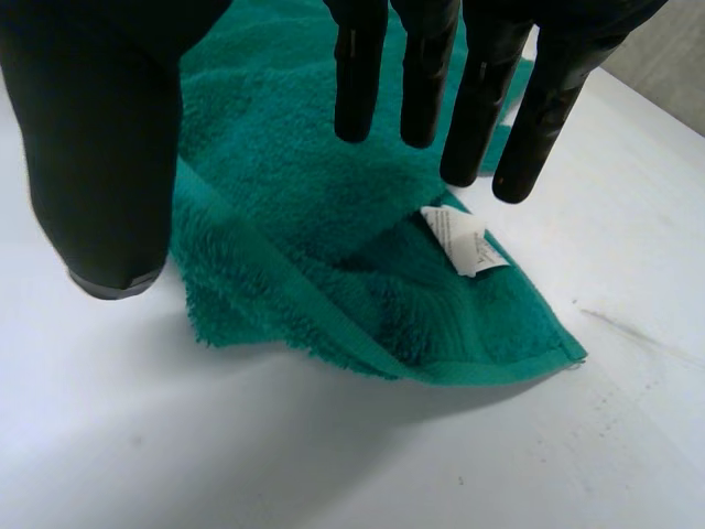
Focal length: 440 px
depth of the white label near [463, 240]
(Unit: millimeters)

215

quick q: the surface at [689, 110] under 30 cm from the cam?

No

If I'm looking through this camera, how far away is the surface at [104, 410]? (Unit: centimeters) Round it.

13

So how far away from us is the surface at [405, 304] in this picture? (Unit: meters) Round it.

0.18

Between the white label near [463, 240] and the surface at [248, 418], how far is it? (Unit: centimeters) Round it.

13

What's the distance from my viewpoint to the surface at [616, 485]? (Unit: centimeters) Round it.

16

